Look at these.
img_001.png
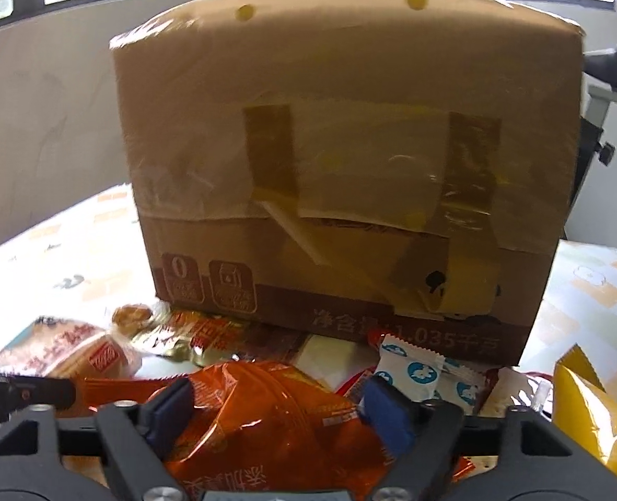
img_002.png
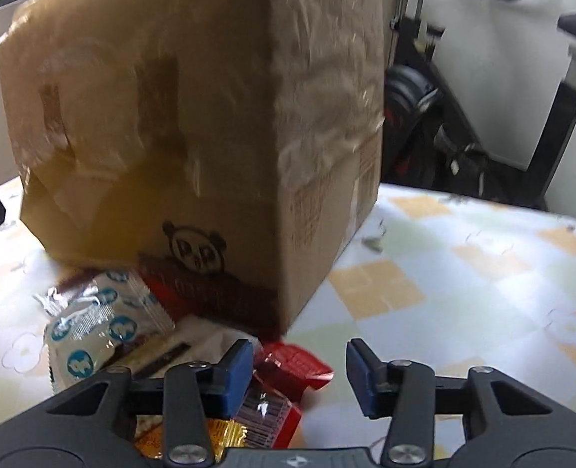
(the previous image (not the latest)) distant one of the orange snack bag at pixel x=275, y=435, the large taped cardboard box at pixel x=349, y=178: large taped cardboard box
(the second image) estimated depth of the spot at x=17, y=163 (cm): 27.3
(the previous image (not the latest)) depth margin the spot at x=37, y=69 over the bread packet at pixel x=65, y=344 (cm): 64.2
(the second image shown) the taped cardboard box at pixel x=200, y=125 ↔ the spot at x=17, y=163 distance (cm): 23.7
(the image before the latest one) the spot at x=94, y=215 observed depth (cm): 52.1
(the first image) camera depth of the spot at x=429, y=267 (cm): 21.8
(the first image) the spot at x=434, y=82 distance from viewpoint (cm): 17.1
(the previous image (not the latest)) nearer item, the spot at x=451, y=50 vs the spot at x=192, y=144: spot at x=451, y=50
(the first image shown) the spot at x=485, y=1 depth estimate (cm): 14.7
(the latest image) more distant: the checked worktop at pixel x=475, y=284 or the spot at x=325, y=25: checked worktop at pixel x=475, y=284
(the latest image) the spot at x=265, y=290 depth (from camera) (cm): 19.5
